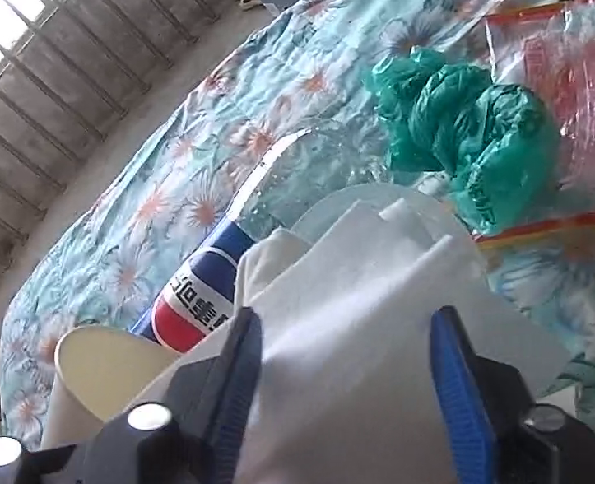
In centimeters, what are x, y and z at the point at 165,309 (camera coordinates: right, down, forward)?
(-6.2, 3.2, 23.0)

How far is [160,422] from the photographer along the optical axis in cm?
7.8

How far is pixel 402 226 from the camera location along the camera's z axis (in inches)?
5.75

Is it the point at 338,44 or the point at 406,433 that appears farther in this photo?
the point at 338,44

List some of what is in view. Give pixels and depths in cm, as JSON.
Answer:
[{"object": "white tissue", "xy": [331, 389], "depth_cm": 11.4}, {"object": "green bag", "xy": [454, 126], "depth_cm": 20.1}]

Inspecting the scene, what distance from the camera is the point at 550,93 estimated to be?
21.6cm

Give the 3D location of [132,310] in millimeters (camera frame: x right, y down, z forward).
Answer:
(-110, 47, 326)

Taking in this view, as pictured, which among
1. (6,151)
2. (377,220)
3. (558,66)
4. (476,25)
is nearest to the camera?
(377,220)

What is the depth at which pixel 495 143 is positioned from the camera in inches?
6.91

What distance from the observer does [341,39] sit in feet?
1.12

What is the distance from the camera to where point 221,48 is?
6.055ft

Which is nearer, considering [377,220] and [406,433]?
[406,433]

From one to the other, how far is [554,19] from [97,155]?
207.0cm

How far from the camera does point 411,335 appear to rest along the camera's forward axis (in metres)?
0.12

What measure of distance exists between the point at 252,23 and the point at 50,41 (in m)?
0.85

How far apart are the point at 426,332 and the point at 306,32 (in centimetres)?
32.5

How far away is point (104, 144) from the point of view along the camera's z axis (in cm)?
205.6

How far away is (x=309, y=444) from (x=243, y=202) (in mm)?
141
